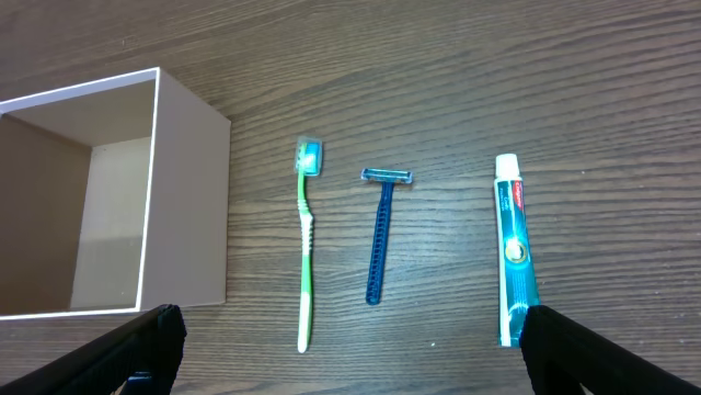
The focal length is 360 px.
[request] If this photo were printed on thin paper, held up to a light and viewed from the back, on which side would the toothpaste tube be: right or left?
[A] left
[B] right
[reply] A
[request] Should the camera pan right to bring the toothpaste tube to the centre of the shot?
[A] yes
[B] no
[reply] A
